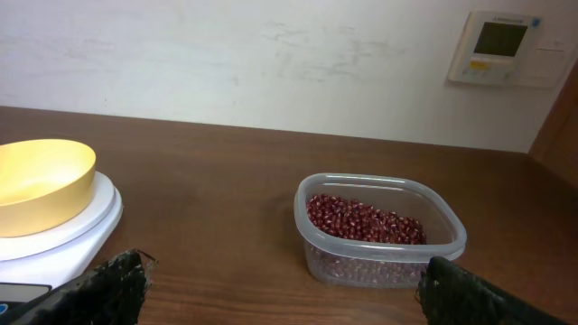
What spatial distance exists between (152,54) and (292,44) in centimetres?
26.6

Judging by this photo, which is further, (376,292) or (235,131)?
(235,131)

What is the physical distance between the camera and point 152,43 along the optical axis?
21.44 inches

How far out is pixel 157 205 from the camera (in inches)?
14.88

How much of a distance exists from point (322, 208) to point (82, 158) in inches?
10.77

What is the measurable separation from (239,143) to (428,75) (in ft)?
1.285

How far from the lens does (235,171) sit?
0.467 m

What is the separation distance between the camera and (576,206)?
0.475 metres

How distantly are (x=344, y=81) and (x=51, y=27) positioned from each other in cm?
55.5

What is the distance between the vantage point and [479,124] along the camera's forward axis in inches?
24.40

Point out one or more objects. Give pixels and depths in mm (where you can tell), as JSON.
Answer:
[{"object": "bowl", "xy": [41, 183], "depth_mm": 324}, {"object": "clear tub", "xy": [388, 257]}, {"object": "wall control panel", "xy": [501, 47], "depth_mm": 539}, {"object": "scale", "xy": [54, 238], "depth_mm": 270}]

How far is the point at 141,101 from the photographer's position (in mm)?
598

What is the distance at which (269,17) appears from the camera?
20.64 inches

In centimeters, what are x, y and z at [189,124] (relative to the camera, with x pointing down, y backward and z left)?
(-7.9, -61.2, 20.3)

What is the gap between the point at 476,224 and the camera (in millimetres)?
408

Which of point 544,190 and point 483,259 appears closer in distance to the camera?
point 483,259

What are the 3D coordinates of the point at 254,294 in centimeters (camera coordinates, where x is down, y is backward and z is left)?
(12.7, -28.0, 3.1)

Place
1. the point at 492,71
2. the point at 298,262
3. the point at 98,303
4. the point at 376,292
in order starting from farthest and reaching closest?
the point at 492,71 > the point at 298,262 > the point at 376,292 > the point at 98,303
